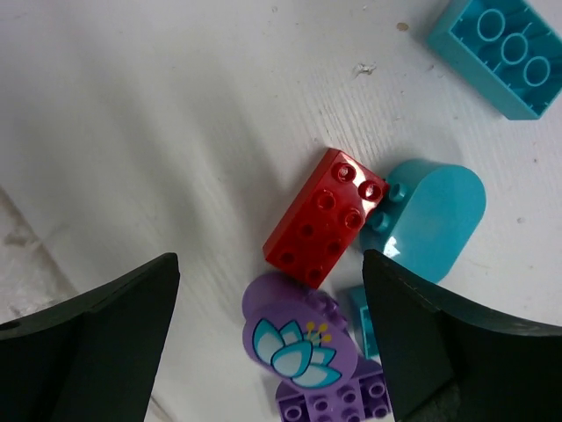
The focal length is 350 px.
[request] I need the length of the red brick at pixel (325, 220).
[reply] around 0.063 m
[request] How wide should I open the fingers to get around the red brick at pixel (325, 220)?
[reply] My estimate is 0.035 m.
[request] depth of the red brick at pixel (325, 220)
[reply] Close to 0.166 m.
